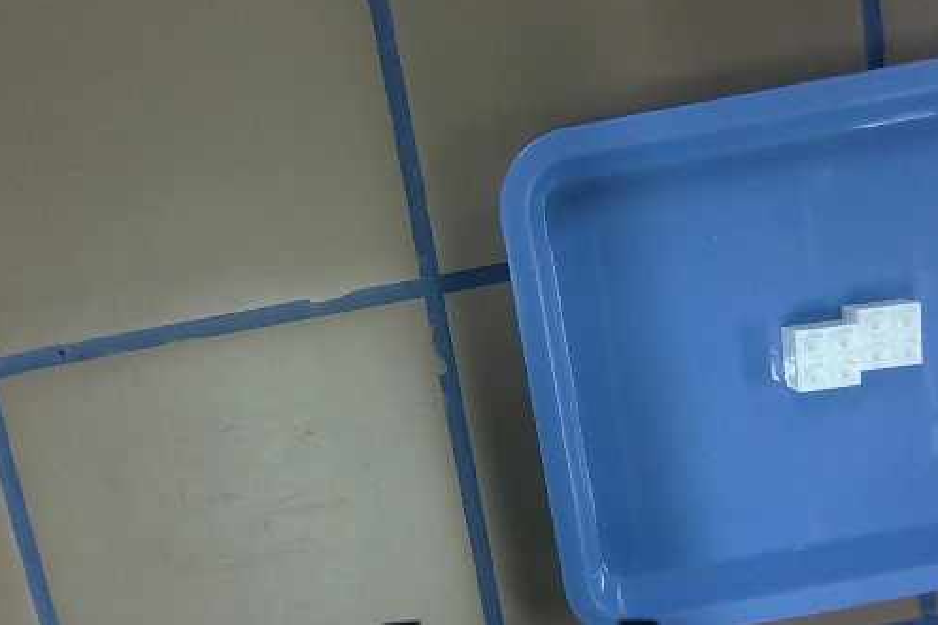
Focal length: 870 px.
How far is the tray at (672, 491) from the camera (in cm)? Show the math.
True span: about 26.6 cm
Edge pixels: (767, 91), (857, 604)
Apparent span = sqrt((857 - 767)^2 + (604 - 91)^2) = 521 px
Depth = focal length * true span / apparent span = 870 * 26.6 / 521 = 44.4 cm
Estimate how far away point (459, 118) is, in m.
0.44
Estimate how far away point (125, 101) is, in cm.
43.7
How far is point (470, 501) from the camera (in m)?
0.47
